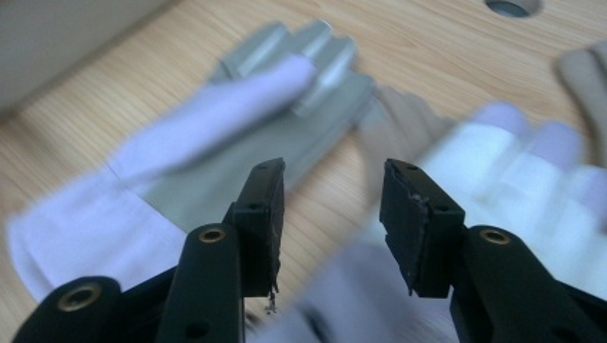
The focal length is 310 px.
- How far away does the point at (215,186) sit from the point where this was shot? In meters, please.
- approx. 0.177 m
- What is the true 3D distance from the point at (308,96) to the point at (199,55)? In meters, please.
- approx. 0.119 m
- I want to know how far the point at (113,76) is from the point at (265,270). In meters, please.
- approx. 0.263 m
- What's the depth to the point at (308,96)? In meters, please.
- approx. 0.214 m
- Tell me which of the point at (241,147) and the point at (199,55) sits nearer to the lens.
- the point at (241,147)
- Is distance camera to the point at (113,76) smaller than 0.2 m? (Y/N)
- N
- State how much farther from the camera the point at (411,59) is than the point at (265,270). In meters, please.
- approx. 0.178 m
